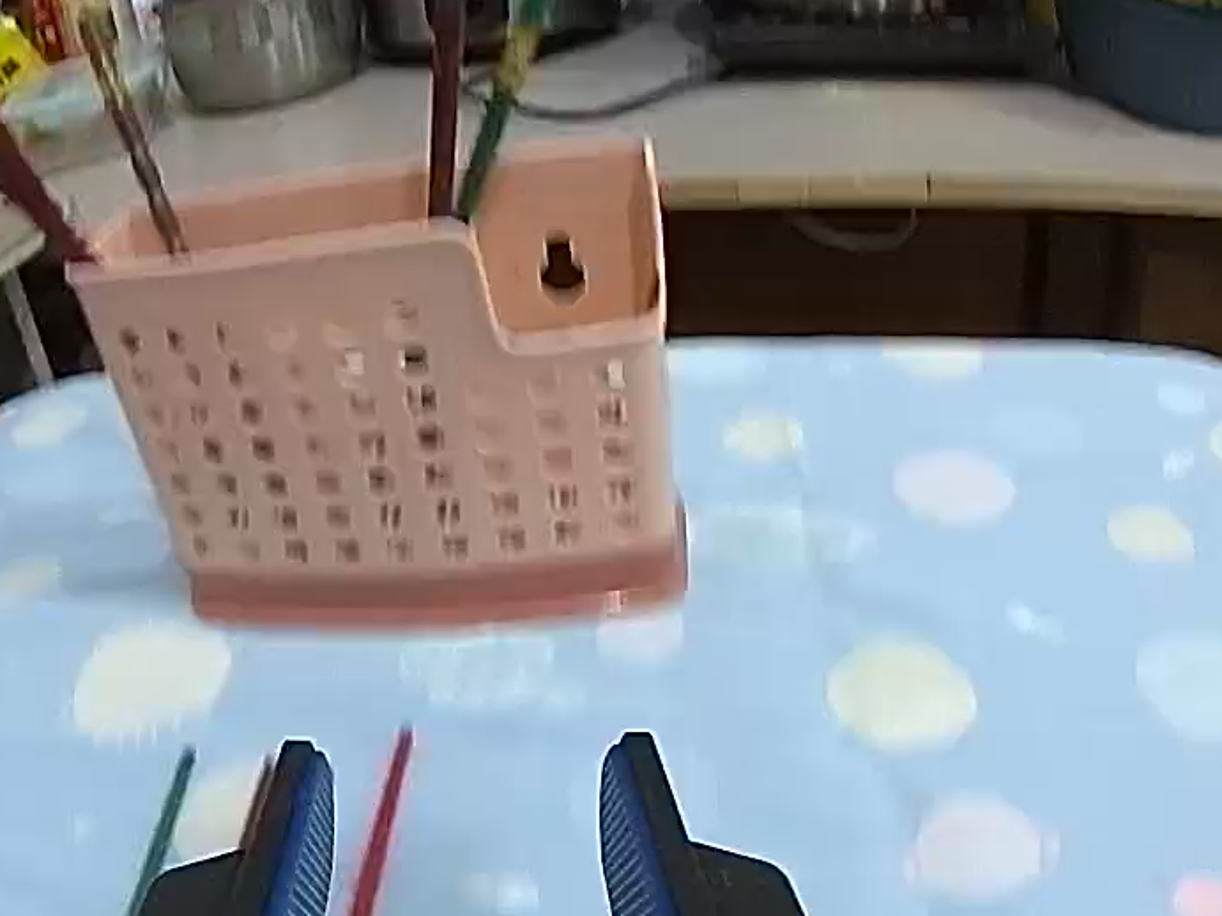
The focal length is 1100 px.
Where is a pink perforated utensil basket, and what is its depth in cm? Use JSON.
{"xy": [384, 414], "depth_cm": 33.9}
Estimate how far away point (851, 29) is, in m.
0.739
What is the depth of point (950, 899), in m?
0.255
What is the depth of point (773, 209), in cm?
68.9
